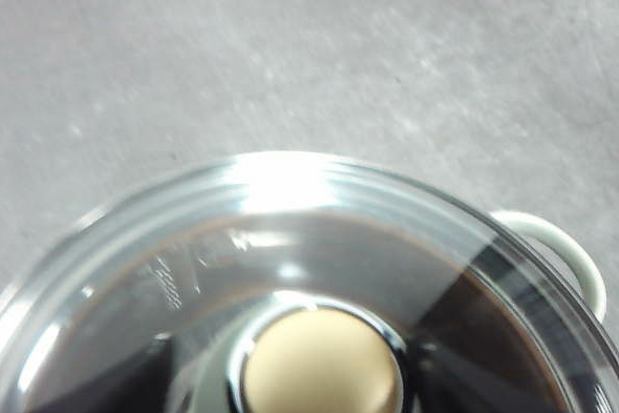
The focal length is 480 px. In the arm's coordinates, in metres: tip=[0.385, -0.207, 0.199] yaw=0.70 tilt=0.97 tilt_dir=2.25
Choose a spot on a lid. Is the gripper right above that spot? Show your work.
Lid: at (281, 326)
Where the gripper would land: (291, 349)
Gap right in the picture ≈ -0.003 m
Gap up in the picture ≈ 0.001 m
Picture right, in the arm's axes = (cos(yaw), sin(yaw)) = (cos(0.70), sin(0.70)) = (0.765, 0.644)
Picture up, in the arm's axes = (-sin(yaw), cos(yaw)) = (-0.644, 0.765)
Move = gap right · picture right + gap up · picture up = -0.003 · (0.765, 0.644) + 0.001 · (-0.644, 0.765) = (-0.003, -0.001) m
Goal = tip + move = (0.385, -0.207) + (-0.003, -0.001) = (0.382, -0.208) m
Distance to move = √((-0.003)² + (-0.001)²) = 0.003 m
Lined up (within 0.02 m)? 0.003 < 0.02, so yes
